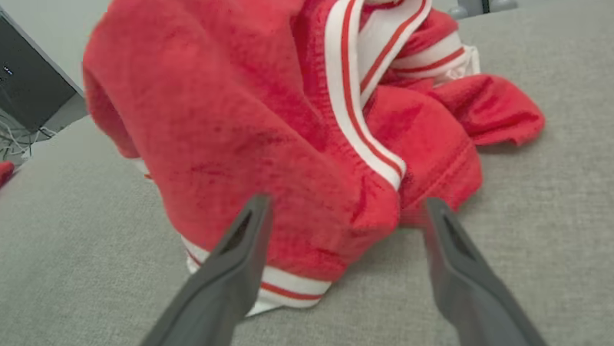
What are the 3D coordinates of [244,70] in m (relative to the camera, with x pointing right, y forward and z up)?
(-0.023, 0.143, 0.038)

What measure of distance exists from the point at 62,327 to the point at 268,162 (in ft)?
0.674

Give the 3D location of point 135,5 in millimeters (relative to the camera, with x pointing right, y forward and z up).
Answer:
(-53, 123, 52)

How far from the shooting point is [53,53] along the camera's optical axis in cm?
100.6

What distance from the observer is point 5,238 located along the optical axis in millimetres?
386

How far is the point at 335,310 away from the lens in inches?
6.53

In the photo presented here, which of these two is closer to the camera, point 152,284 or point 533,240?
point 533,240

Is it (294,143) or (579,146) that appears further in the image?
(579,146)

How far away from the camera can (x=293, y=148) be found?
0.138 meters

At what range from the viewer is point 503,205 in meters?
0.163

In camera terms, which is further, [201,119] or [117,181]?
[117,181]

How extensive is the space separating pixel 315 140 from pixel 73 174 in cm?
36.7

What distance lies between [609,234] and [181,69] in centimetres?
16.9

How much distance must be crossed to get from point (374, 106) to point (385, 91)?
10 mm

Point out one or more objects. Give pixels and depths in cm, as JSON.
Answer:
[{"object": "garment", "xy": [260, 114], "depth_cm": 13.4}]

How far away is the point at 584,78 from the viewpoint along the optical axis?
0.651 feet

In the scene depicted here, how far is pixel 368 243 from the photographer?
15.1 cm

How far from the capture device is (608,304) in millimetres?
118
